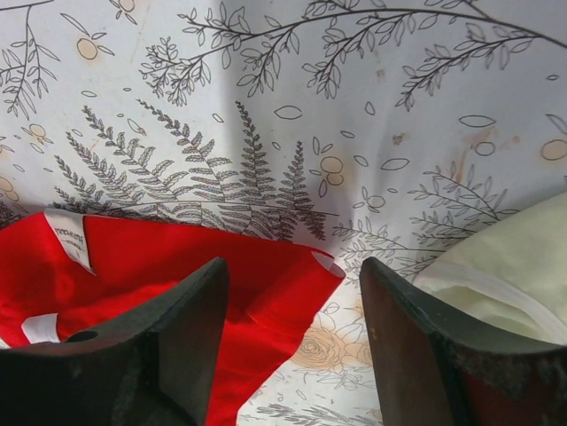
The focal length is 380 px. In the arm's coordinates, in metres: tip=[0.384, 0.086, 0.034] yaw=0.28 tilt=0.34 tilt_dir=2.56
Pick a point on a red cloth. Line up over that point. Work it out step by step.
Red cloth: pixel (19, 280)
Spot straight below the gripper: (293, 264)
Error right in the image ~ -0.149 m
Error up in the image ~ -0.039 m
Image right, in the arm's axes = (cos(yaw), sin(yaw)) = (cos(0.28), sin(0.28)) = (0.961, 0.276)
Image up, in the arm's axes = (-sin(yaw), cos(yaw)) = (-0.276, 0.961)
Move = error right * image right + error up * image up = -0.149 * (0.961, 0.276) + (-0.039) * (-0.276, 0.961) = (-0.132, -0.079) m
Target = tip + move = (0.384, 0.086) + (-0.132, -0.079) = (0.252, 0.007) m
Distance to move = sqrt((-0.132)**2 + (-0.079)**2) = 0.154 m
Already lined up (within 0.02 m)? 0.154 >= 0.02, so no
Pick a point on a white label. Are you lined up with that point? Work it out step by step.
White label: pixel (66, 222)
Spot straight below the gripper: (293, 264)
Error right in the image ~ -0.127 m
Error up in the image ~ -0.014 m (as if seen from straight overhead; perspective puts the point's pixel above the landing spot)
Image right, in the arm's axes = (cos(yaw), sin(yaw)) = (cos(0.28), sin(0.28)) = (0.961, 0.276)
Image up, in the arm's axes = (-sin(yaw), cos(yaw)) = (-0.276, 0.961)
Move = error right * image right + error up * image up = -0.127 * (0.961, 0.276) + (-0.014) * (-0.276, 0.961) = (-0.118, -0.049) m
Target = tip + move = (0.384, 0.086) + (-0.118, -0.049) = (0.266, 0.037) m
Distance to move = sqrt((-0.118)**2 + (-0.049)**2) = 0.128 m
Lined up (within 0.02 m)? 0.128 >= 0.02, so no
